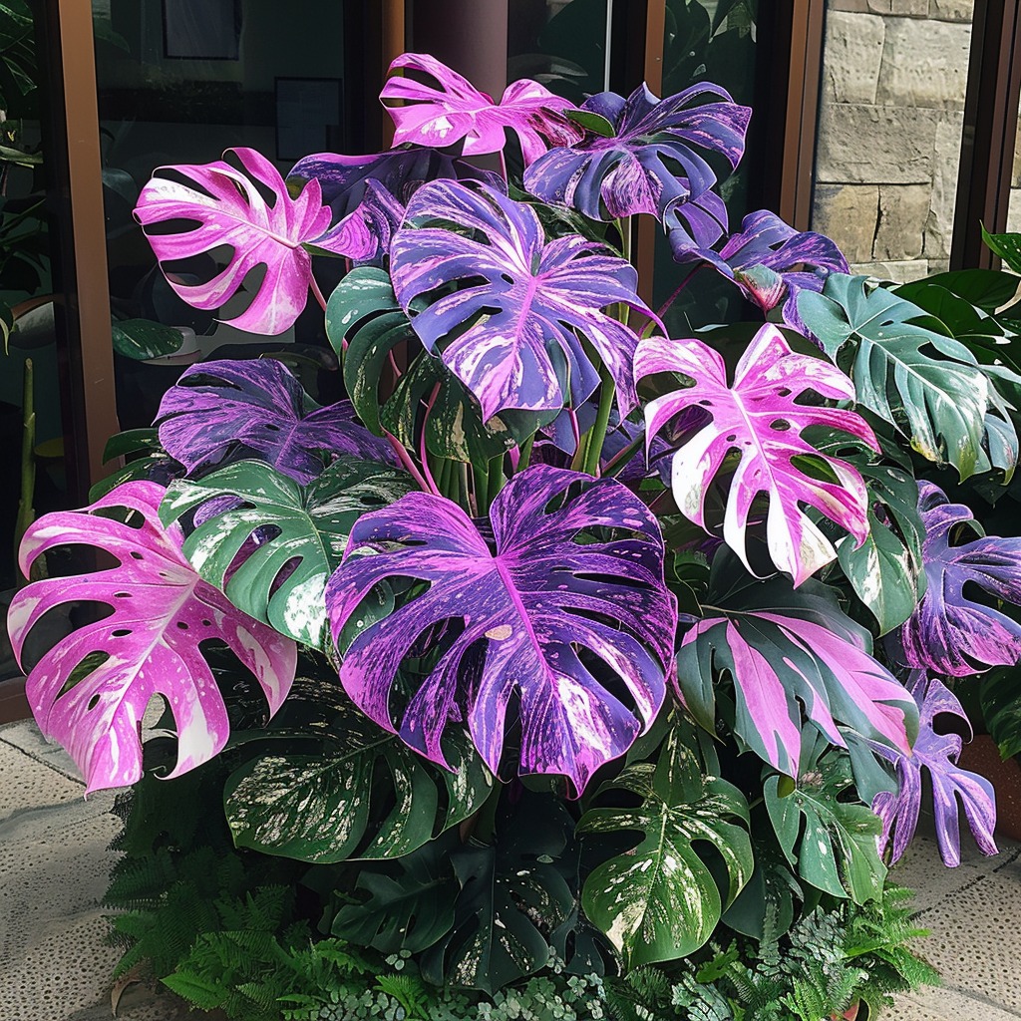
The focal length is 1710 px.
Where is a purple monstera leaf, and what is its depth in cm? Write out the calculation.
Pixel: (516, 622)
Edge pixels: (327, 603), (673, 634)
Size in pixels = √((673 − 327)² + (634 − 603)²) = 347 px
True size ≈ 40.8 cm
Depth = focal length × true size / size in pixels = 1710 × 40.8 / 347 = 201.1 cm
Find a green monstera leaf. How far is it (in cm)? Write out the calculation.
Pixel: (346, 785)
Edge pixels: (227, 781), (492, 790)
Size in pixels = √((492 − 227)² + (790 − 781)²) = 265 px
True size ≈ 33.9 cm
Depth = focal length × true size / size in pixels = 1710 × 33.9 / 265 = 218.8 cm
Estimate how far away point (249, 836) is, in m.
2.159
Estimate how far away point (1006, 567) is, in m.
2.503
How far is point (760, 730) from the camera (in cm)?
203.7
